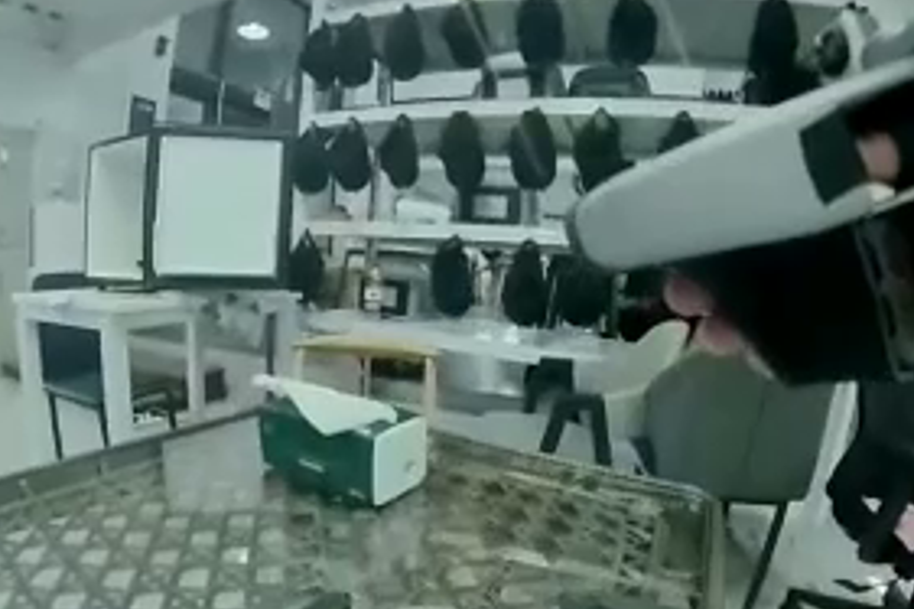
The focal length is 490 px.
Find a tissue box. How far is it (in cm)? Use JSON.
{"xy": [343, 441], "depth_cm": 44.6}
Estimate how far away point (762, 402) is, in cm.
95.9
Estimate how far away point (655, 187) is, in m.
0.111
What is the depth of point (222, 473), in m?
0.504
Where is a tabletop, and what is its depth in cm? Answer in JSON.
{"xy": [56, 552], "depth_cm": 32.3}
